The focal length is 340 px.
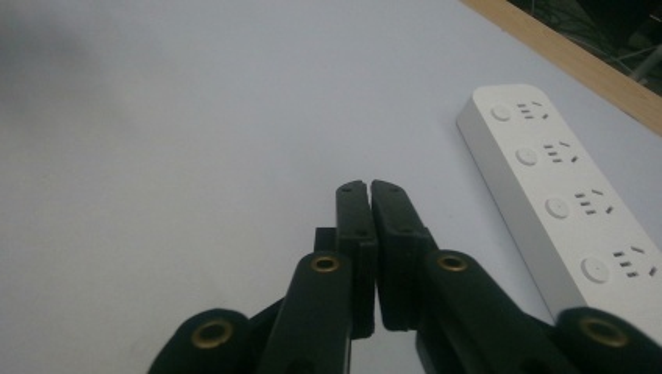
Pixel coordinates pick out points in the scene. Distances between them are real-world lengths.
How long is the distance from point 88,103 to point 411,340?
0.29 meters

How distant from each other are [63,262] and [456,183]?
266 mm

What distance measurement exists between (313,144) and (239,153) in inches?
2.21

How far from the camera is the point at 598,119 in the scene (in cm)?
31.2

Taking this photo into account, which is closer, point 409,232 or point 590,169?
point 409,232

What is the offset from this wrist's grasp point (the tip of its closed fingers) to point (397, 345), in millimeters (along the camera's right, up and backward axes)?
(30, -85, -82)

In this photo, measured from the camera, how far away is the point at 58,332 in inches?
7.09

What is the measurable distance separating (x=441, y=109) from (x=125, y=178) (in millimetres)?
256

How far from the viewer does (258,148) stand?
0.846ft

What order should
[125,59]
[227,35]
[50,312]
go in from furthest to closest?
1. [227,35]
2. [125,59]
3. [50,312]

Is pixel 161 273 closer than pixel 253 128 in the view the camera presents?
Yes

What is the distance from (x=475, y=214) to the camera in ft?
0.81

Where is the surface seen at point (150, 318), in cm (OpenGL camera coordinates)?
(-10.1, -7.4, -18.9)

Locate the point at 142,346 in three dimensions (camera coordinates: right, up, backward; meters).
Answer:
(-0.101, -0.086, -0.181)

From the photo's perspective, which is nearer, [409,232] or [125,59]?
[409,232]

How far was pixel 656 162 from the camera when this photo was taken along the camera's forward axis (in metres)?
0.29

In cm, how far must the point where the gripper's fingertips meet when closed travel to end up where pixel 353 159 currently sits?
15.2

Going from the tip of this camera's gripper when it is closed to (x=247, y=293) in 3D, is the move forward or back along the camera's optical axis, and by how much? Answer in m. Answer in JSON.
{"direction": "forward", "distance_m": 0.089}

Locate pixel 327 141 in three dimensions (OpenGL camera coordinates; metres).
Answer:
(-0.003, 0.036, -0.269)

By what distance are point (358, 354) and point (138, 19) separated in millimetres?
354

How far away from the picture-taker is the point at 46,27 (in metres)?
0.31

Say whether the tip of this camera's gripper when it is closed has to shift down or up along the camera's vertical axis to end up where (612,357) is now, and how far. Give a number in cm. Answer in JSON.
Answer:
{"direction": "down", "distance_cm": 1.8}

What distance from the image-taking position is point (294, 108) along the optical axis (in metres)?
0.28

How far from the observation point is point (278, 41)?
1.077ft

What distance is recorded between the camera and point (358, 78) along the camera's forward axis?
311 millimetres

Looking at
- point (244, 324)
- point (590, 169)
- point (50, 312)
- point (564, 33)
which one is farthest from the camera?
point (564, 33)

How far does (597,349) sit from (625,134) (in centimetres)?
34.9
